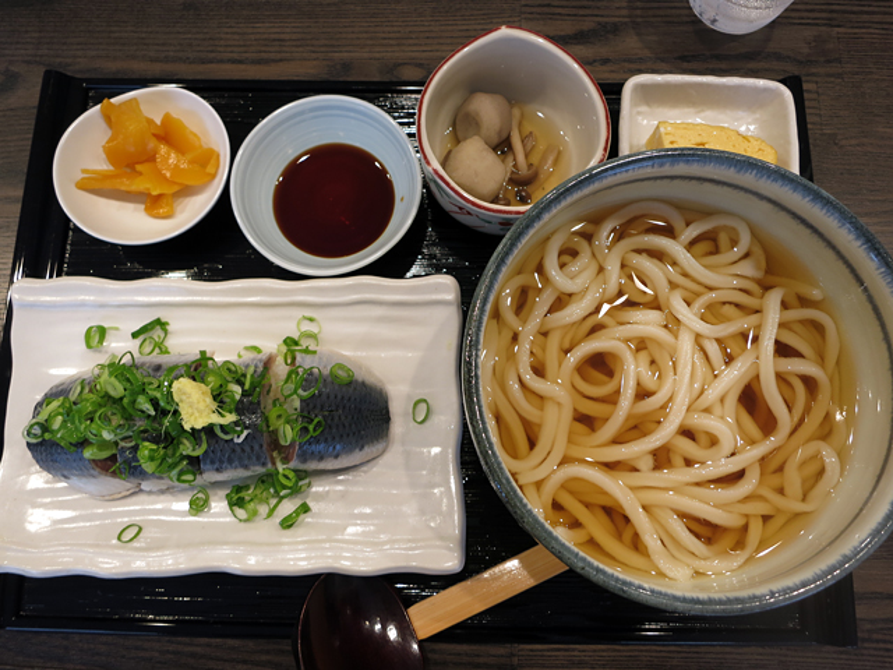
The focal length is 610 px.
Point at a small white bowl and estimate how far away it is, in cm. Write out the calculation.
Pixel: (519, 84)
Endpoints: (422, 168), (581, 64)
Size in the image = √((581 − 422)² + (168 − 64)²) = 190 px
Real size ≈ 8.7 cm
Distance from the camera = focal length × real size / size in the image = 610 × 8.7 / 190 = 27.9 cm
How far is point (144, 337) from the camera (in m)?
0.299
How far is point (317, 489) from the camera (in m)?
0.285
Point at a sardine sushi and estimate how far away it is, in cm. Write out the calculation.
Pixel: (208, 420)
Endpoints: (24, 434), (387, 406)
Size in the image = √((387 − 24)² + (434 − 406)²) = 364 px
Real size ≈ 16.1 cm
Distance from the camera = focal length × real size / size in the image = 610 × 16.1 / 364 = 27.0 cm
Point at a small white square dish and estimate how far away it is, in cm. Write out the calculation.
Pixel: (710, 109)
Endpoints: (621, 102), (796, 117)
Size in the image = √((796 − 621)² + (117 − 102)²) = 176 px
Real size ≈ 8.6 cm
Distance from the camera = focal length × real size / size in the image = 610 × 8.6 / 176 = 29.8 cm
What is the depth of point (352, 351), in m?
0.300
